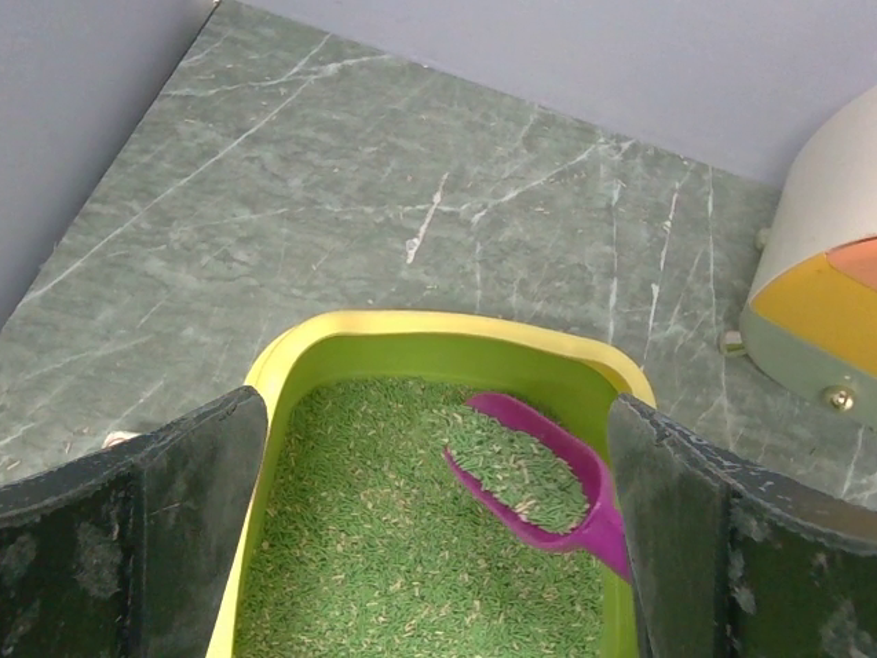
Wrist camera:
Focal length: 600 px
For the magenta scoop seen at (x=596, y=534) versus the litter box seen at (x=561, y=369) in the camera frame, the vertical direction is down.
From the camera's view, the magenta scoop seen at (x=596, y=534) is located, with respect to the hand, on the right.
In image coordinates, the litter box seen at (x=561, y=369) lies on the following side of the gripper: right.
